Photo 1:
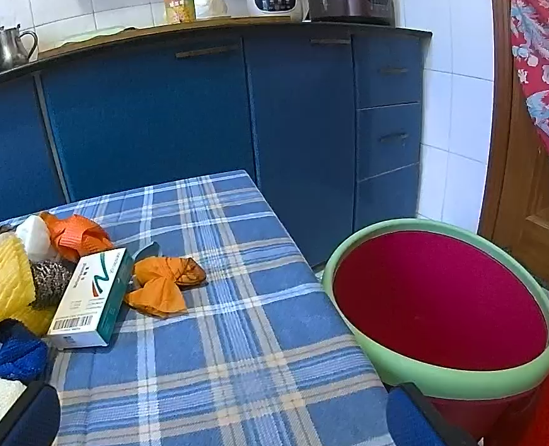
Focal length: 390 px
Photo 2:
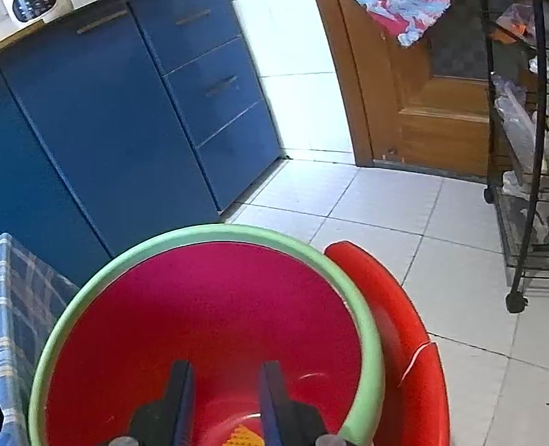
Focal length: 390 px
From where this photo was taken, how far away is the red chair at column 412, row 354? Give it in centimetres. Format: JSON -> {"value_cm": 23.3}
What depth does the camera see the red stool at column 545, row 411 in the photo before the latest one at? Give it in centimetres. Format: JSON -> {"value_cm": 26.9}
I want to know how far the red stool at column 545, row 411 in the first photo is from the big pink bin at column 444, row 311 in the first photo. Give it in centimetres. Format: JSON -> {"value_cm": 19.6}
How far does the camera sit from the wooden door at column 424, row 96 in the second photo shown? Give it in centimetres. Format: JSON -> {"value_cm": 103.8}
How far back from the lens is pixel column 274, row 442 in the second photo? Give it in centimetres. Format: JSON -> {"value_cm": 8.2}
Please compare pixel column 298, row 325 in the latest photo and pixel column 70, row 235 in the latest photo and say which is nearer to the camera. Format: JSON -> {"value": "pixel column 298, row 325 in the latest photo"}
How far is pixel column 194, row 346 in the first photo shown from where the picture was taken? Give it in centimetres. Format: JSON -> {"value_cm": 25.9}
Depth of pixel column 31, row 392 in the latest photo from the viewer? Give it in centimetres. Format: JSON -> {"value_cm": 21.7}
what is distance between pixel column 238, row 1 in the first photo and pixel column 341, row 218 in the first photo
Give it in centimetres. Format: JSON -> {"value_cm": 90.8}
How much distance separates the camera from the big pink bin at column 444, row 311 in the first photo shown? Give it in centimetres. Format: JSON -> {"value_cm": 44.9}
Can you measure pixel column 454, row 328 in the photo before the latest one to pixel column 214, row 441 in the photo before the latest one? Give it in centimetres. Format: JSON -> {"value_cm": 37.1}
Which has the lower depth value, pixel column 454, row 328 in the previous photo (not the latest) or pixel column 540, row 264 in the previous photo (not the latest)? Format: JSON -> {"value": "pixel column 454, row 328 in the previous photo (not the latest)"}
